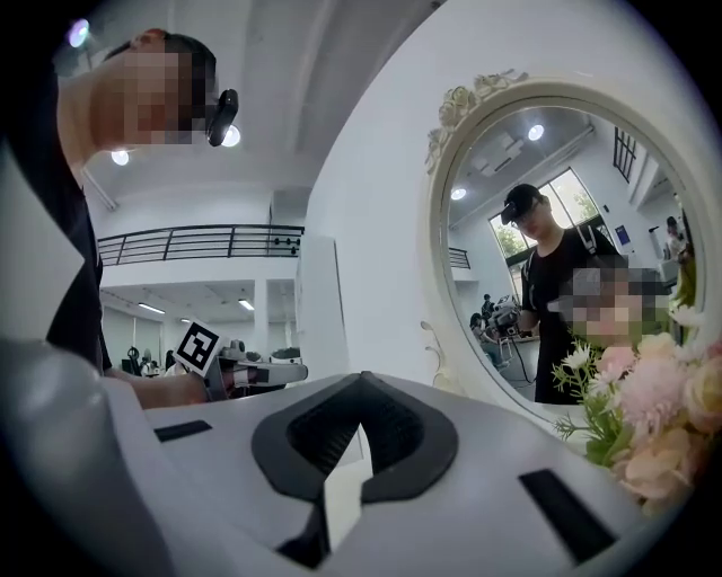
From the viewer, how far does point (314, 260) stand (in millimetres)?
1135

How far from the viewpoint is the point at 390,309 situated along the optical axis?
582mm

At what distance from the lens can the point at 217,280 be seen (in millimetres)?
2482

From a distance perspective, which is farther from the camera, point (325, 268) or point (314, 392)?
point (325, 268)

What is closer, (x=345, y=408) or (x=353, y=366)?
(x=345, y=408)

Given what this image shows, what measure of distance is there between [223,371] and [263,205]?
450.4cm

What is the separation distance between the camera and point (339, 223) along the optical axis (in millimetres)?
1136

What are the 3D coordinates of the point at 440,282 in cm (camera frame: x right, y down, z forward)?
(16.9, -1.7, 34.8)

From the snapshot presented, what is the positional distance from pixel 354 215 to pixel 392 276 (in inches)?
18.68

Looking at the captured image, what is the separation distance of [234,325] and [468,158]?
5.383 metres

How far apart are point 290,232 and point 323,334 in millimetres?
3157

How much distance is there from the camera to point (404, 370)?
517 mm

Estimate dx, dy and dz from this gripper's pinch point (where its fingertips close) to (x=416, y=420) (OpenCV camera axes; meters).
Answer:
(0.030, 0.002, -0.047)

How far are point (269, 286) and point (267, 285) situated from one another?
0.397 ft

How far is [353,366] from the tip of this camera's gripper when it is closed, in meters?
0.926

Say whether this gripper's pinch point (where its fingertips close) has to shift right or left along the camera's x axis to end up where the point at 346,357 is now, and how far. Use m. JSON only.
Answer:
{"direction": "left", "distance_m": 0.088}

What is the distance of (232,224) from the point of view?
2.917 meters

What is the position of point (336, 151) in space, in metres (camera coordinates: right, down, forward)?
(-0.222, -1.209, 1.237)

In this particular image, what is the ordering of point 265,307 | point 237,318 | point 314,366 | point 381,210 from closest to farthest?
1. point 381,210
2. point 314,366
3. point 265,307
4. point 237,318

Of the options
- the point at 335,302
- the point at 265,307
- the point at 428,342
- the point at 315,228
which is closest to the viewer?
the point at 428,342

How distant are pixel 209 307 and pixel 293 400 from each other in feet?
16.499

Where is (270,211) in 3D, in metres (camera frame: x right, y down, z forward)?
(-2.189, -1.880, 3.562)

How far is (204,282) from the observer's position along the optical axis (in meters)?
2.422

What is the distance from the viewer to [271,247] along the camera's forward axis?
3.131 meters

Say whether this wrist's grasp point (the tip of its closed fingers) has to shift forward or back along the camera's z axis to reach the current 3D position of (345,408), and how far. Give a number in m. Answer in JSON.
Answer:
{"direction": "back", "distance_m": 0.020}

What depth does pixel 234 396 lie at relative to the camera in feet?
0.611

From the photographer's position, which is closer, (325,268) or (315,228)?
(325,268)
